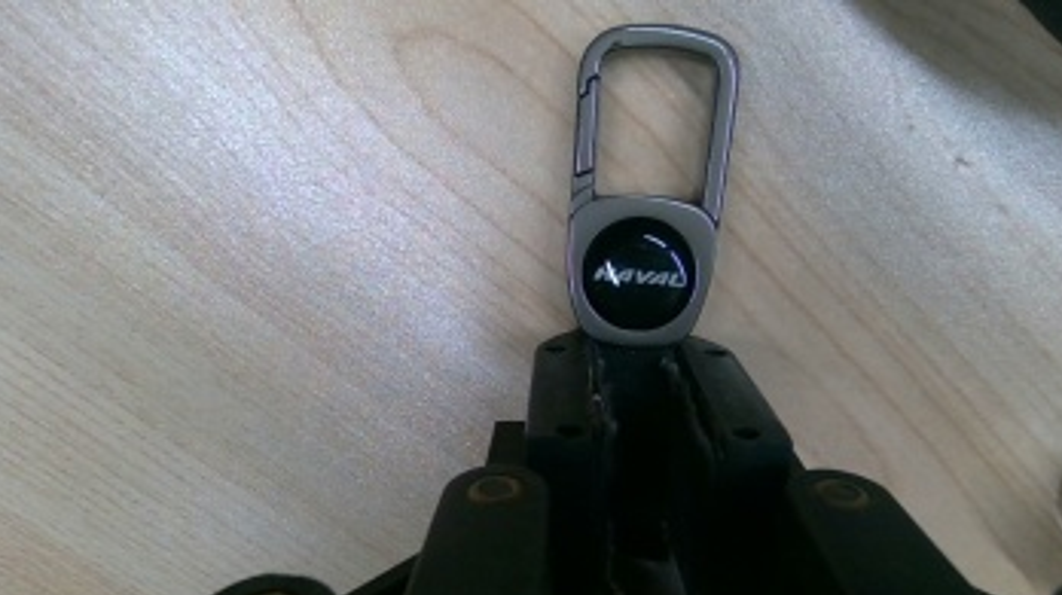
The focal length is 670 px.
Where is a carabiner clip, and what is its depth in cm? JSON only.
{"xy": [642, 236], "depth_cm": 7.9}
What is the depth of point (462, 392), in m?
0.11
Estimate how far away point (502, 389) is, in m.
0.11
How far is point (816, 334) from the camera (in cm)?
10.4
